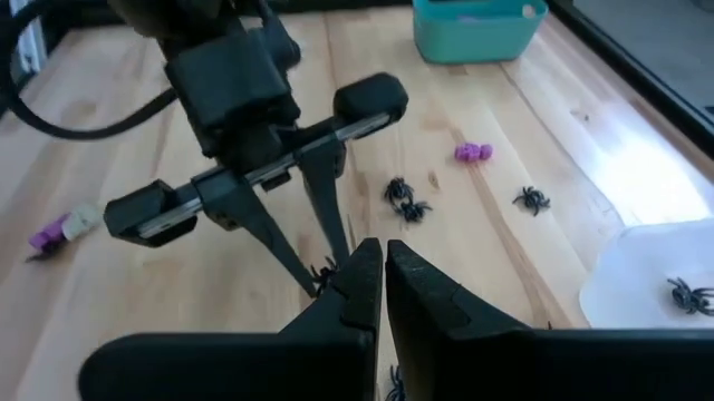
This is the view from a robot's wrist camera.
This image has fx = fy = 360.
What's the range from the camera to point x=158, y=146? 14.4 in.
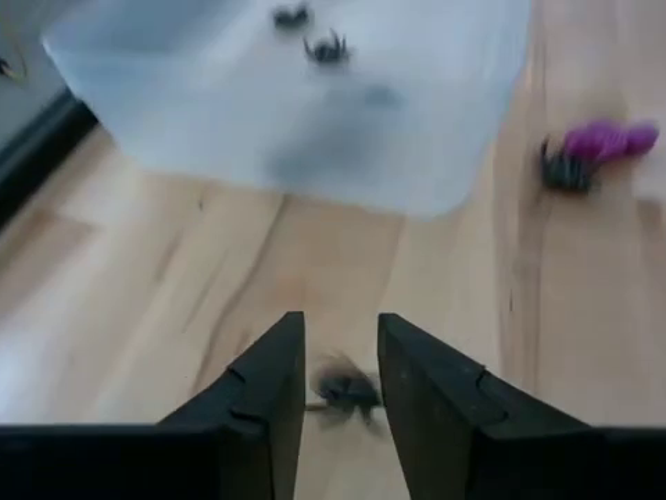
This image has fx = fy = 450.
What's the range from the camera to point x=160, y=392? 6.0 in.
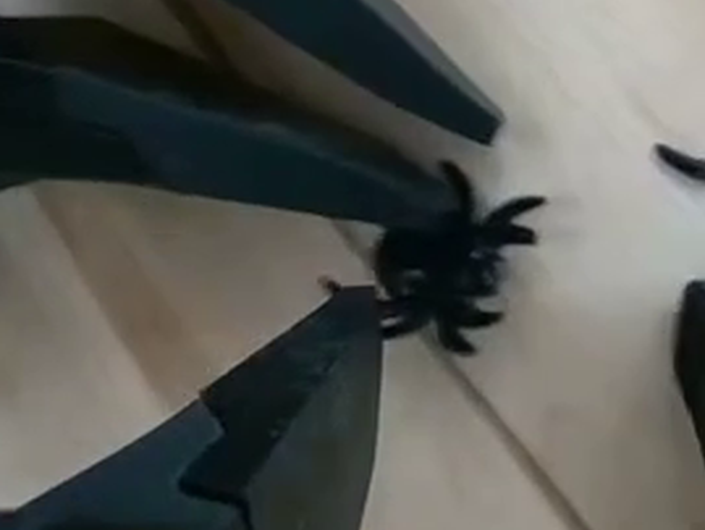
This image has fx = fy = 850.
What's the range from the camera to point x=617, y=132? 4.3 in.
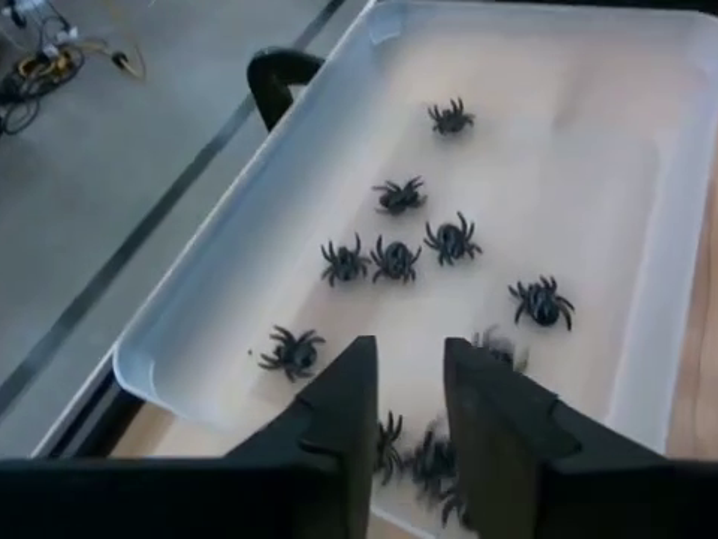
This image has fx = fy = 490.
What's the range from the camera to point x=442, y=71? 12.5 in.
